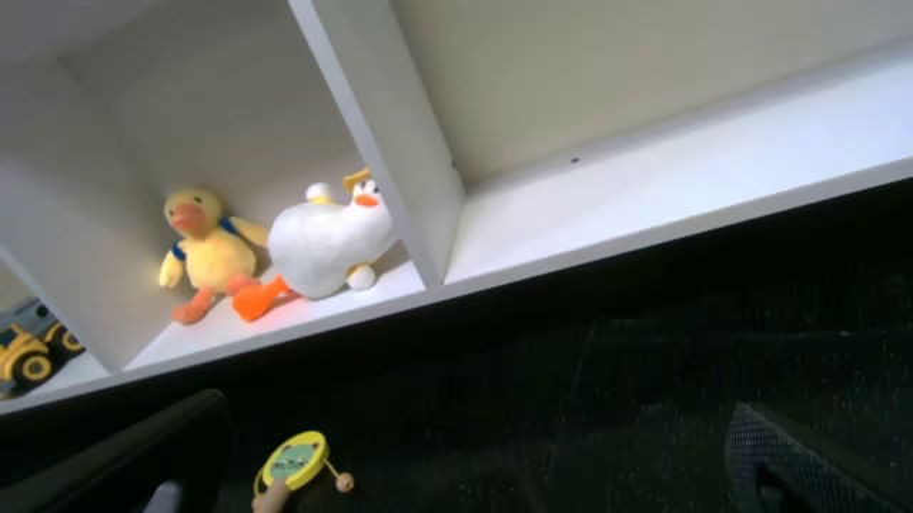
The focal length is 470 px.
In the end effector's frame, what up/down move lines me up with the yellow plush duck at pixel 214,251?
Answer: Down by 129 mm.
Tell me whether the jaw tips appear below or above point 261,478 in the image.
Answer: Above.
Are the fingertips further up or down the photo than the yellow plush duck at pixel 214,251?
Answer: Down.
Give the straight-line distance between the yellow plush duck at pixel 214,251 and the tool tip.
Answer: Approximately 424 mm.
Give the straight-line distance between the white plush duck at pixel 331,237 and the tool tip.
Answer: Approximately 272 mm.
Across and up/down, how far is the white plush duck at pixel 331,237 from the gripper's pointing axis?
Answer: Left by 96 mm / down by 73 mm.
